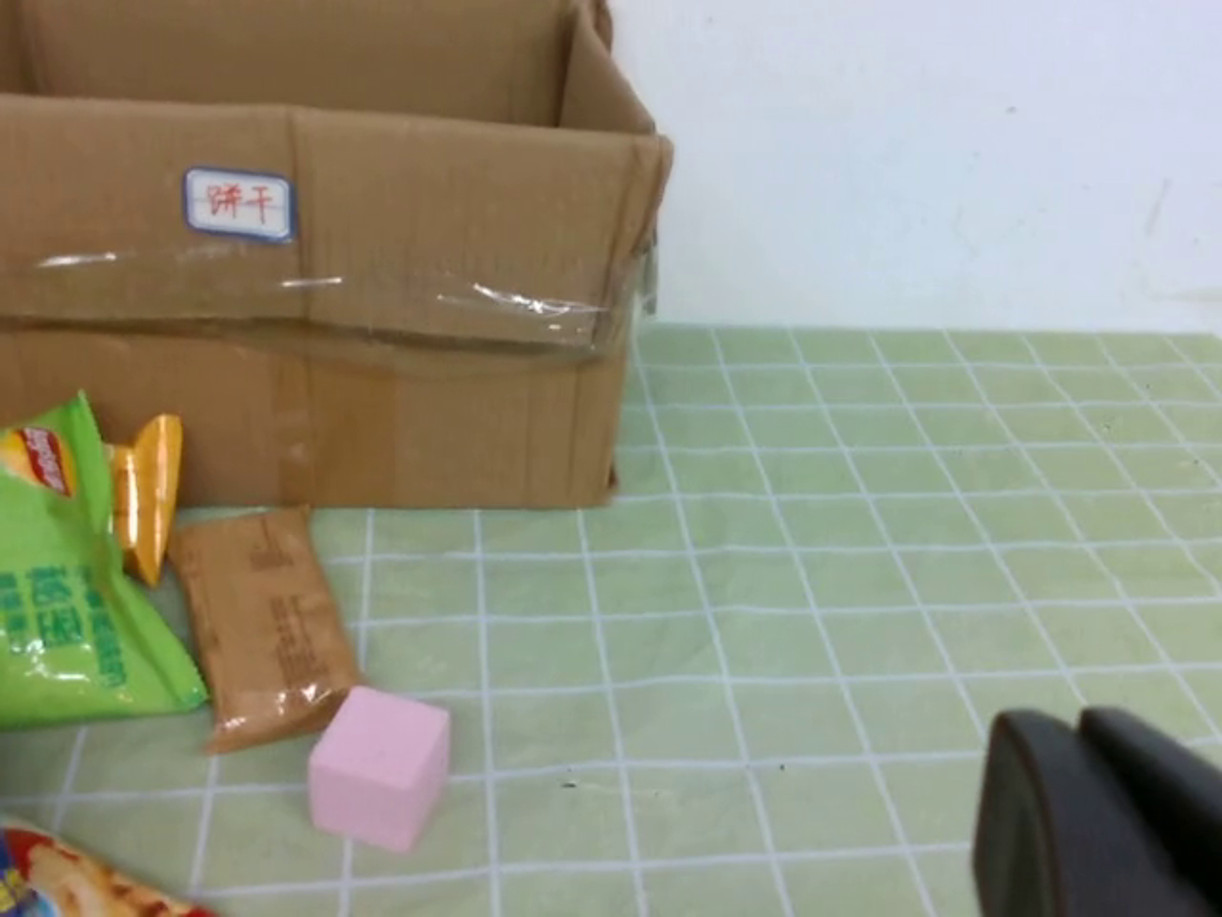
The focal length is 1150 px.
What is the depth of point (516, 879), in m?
0.400
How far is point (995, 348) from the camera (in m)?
0.727
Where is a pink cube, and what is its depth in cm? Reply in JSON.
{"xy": [380, 768], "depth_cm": 38.8}
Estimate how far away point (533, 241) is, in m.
0.455
